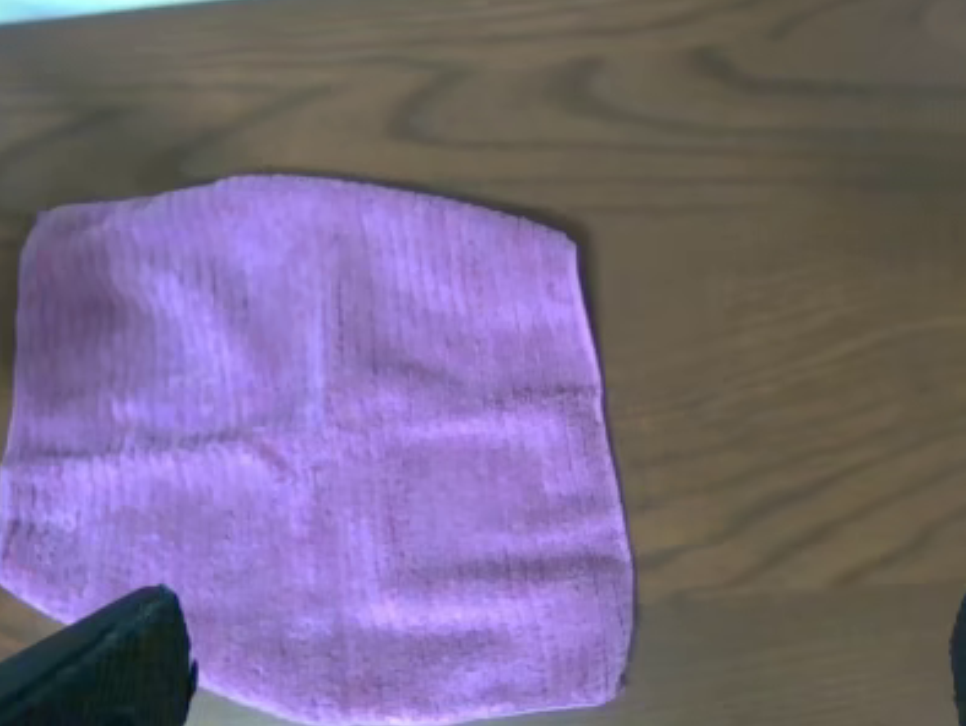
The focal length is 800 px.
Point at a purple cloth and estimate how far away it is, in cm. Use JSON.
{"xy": [307, 445], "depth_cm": 39.3}
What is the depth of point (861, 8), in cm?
43.4
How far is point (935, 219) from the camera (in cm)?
40.4
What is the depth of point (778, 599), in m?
0.367
